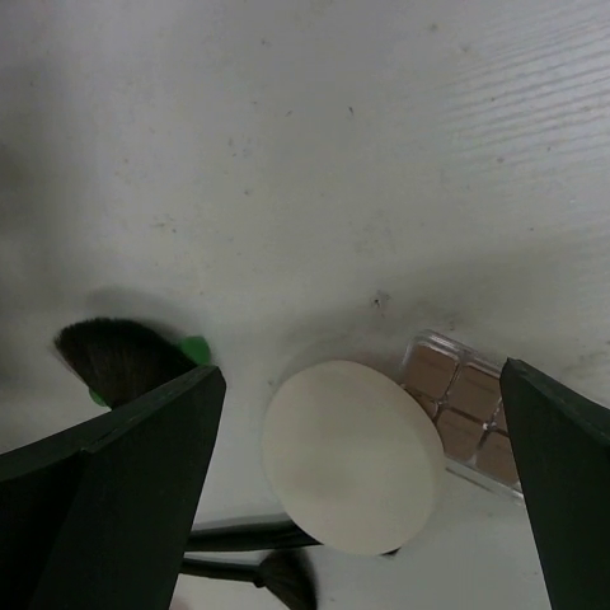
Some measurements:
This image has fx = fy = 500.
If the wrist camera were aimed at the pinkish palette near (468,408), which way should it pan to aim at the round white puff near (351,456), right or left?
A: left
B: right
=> A: left
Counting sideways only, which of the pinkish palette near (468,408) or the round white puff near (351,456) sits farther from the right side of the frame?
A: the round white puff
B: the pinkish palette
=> A: the round white puff
